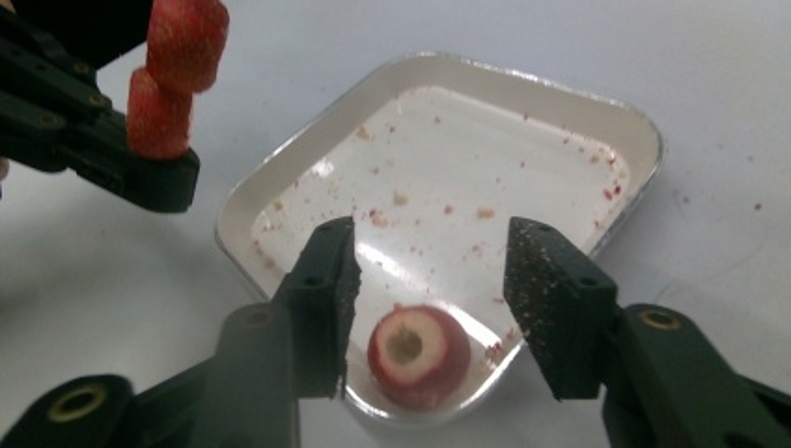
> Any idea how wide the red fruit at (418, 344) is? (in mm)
31
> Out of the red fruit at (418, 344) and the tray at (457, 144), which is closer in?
red fruit
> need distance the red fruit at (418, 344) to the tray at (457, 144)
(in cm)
10.6
